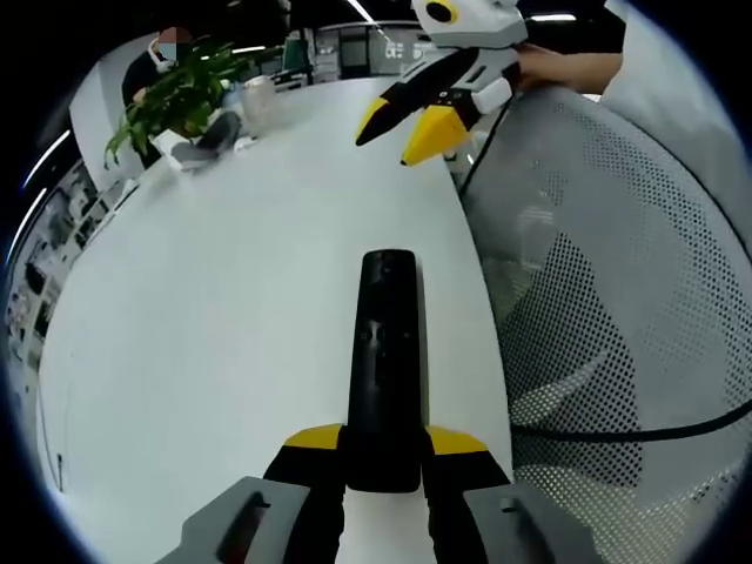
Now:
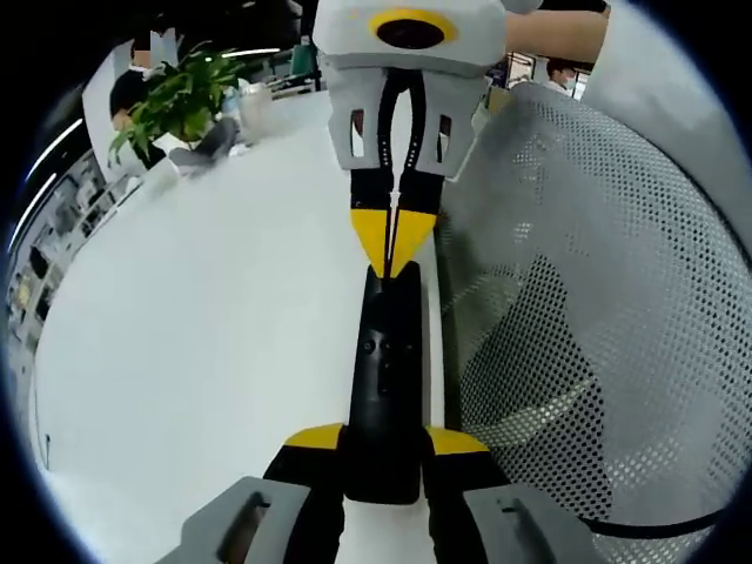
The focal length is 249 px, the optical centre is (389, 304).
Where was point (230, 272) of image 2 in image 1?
[259, 261]
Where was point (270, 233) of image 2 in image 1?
[296, 222]
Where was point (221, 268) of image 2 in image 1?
[247, 258]
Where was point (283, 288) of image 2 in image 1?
[321, 275]
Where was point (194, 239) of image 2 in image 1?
[210, 231]
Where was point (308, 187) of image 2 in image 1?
[327, 177]
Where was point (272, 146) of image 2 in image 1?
[277, 138]
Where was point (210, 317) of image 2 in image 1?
[242, 308]
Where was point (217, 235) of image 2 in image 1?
[237, 226]
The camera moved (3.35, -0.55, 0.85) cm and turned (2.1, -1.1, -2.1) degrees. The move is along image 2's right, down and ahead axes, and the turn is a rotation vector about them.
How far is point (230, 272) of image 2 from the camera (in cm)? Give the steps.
In image 1: (259, 261)
Lens distortion: too large to triangulate
Depth by eye: about 19.0 cm
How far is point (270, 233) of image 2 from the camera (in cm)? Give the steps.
In image 1: (296, 222)
Lens distortion: too large to triangulate
Depth by eye: about 21.8 cm
